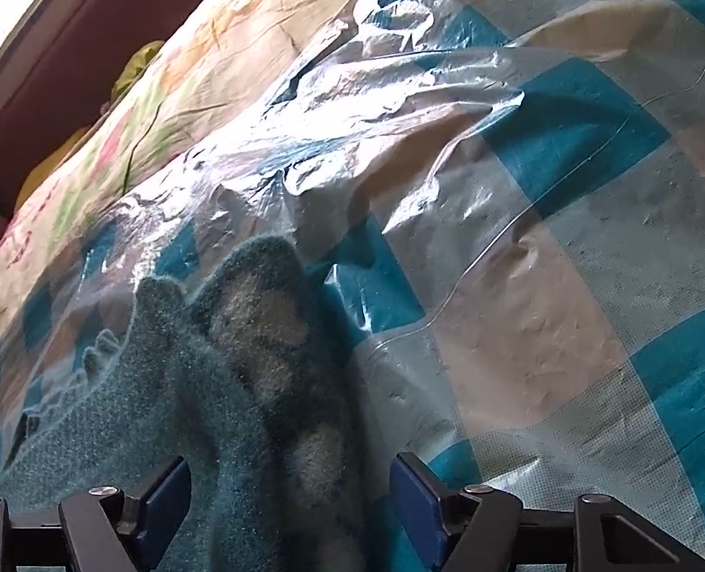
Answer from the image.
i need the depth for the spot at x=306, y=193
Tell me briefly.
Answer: The camera is 253 millimetres from the spot at x=306, y=193.
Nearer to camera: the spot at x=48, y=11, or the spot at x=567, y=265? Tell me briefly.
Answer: The spot at x=567, y=265 is closest.
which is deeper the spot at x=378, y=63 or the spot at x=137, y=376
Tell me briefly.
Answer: That would be the spot at x=378, y=63.
